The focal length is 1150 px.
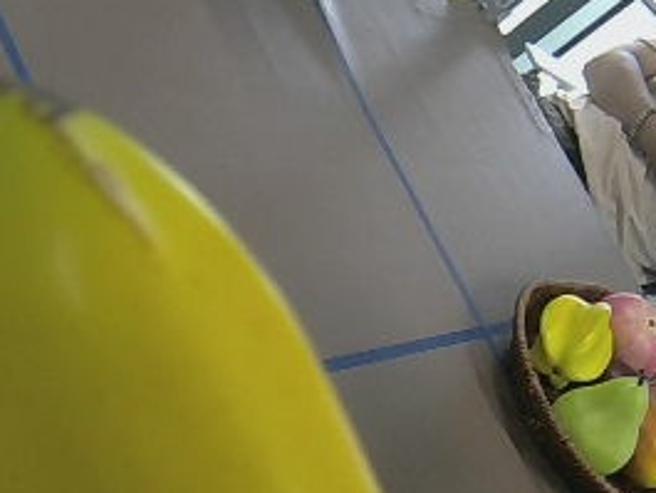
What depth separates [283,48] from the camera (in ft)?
2.994

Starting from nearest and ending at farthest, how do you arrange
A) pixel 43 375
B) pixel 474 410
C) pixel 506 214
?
pixel 43 375 < pixel 474 410 < pixel 506 214

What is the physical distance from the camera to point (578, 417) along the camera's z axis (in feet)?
2.969

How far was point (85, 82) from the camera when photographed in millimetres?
712

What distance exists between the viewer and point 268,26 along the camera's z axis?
91.1 cm

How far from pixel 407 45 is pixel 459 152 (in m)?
0.111

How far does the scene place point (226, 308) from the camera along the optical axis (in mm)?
122

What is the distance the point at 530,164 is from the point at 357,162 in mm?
289

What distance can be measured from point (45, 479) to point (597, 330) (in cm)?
86.9

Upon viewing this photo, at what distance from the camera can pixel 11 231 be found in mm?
117

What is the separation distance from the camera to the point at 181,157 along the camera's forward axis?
0.745 metres

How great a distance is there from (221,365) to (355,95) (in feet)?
2.797

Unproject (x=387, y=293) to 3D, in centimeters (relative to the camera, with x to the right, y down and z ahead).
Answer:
(4.3, 3.4, 83.6)

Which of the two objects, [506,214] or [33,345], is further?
[506,214]

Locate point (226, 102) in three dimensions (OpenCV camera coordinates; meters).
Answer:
(-0.071, -0.099, 0.815)

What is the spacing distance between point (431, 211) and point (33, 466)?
2.774 feet

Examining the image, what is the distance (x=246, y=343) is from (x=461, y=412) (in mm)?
719

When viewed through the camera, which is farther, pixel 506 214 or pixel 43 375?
pixel 506 214

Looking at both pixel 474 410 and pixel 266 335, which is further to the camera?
pixel 474 410

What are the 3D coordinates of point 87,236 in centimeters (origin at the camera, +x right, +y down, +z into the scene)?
(-2.4, -0.1, 11.7)

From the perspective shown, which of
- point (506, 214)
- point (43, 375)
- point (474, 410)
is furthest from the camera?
point (506, 214)

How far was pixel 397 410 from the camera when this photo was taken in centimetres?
77.1

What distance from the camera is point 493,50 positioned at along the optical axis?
121.1cm
